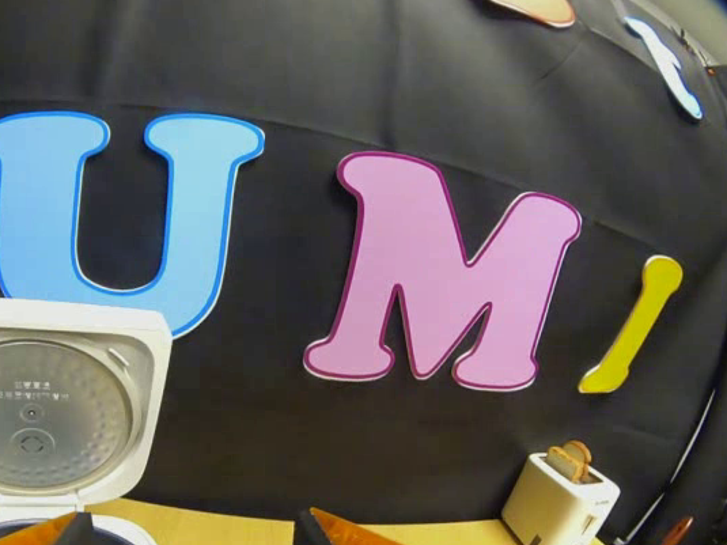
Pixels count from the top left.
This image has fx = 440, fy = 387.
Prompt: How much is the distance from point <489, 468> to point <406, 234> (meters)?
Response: That's roughly 0.469 meters.

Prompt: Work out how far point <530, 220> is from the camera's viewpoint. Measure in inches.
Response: Roughly 22.0 inches from the viewpoint.

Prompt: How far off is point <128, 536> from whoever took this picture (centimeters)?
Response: Roughly 30.1 centimeters from the viewpoint.

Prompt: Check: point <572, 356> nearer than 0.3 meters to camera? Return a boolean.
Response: false

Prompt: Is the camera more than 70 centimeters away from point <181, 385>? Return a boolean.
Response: false

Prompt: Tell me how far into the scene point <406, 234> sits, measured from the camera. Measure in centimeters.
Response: 51.6 centimeters from the camera.

